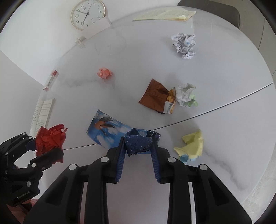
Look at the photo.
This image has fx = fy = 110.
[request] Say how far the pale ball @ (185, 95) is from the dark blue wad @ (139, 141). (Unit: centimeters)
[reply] Somewhere around 9.5 centimeters.
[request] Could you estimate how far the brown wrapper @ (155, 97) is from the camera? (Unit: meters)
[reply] 0.181 meters, roughly.
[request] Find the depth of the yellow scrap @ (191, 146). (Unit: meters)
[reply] 0.117 meters or so.
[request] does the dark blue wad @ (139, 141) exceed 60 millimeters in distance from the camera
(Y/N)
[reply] Y
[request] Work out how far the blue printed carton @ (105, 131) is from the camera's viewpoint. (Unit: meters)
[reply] 0.159 meters from the camera.
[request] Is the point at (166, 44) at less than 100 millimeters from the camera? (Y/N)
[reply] N
